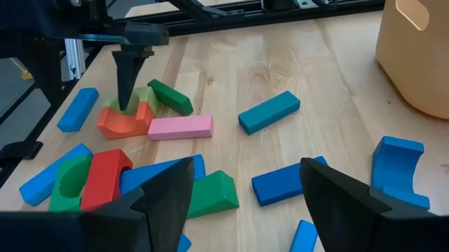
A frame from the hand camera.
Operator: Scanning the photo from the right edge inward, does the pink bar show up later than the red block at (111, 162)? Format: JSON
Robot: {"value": "no"}
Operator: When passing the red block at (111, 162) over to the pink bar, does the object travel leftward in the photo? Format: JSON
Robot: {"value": "no"}
